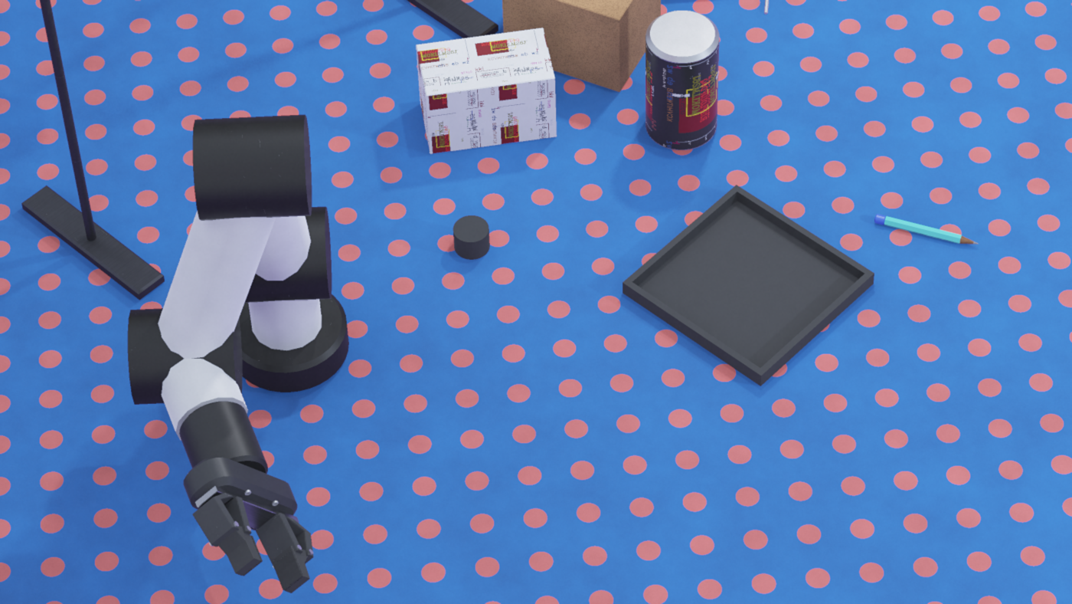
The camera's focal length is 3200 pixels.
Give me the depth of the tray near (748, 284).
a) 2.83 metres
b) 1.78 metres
a
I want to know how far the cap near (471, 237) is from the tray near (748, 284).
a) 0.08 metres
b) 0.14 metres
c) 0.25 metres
c
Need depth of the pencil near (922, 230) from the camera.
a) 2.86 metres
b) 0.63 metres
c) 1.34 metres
a
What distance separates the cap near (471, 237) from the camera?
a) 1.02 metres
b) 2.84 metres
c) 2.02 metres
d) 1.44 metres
b
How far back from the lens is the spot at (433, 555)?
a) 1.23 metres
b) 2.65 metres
b
